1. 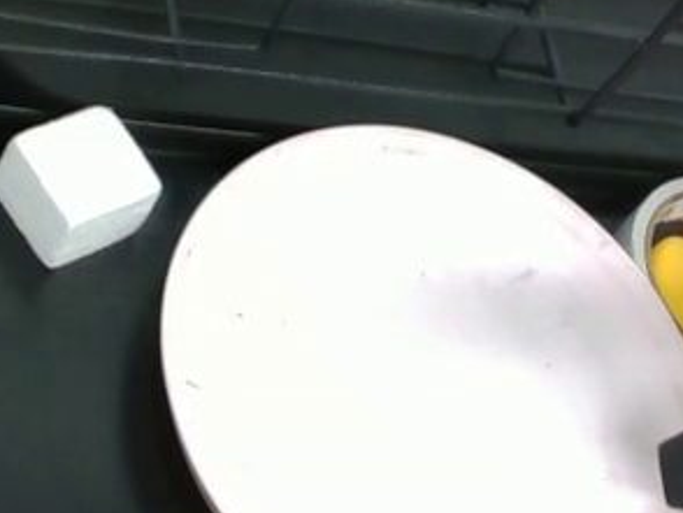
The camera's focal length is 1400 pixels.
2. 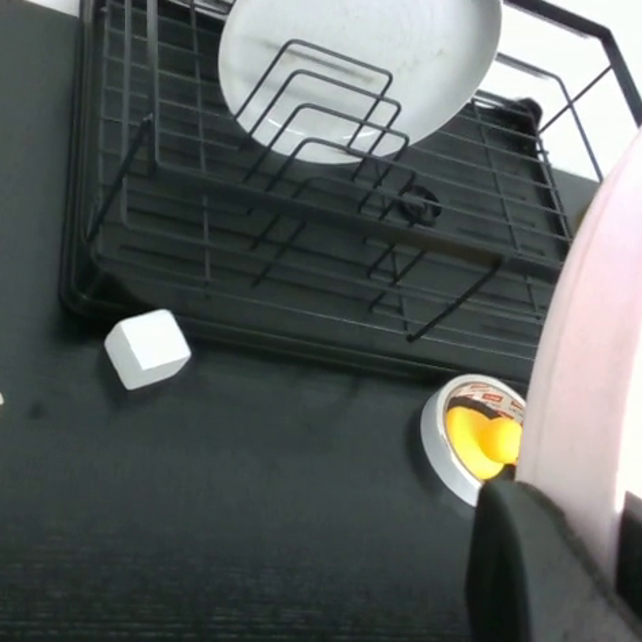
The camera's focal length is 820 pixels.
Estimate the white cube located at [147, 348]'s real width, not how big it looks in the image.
Approx. 4.5 cm.
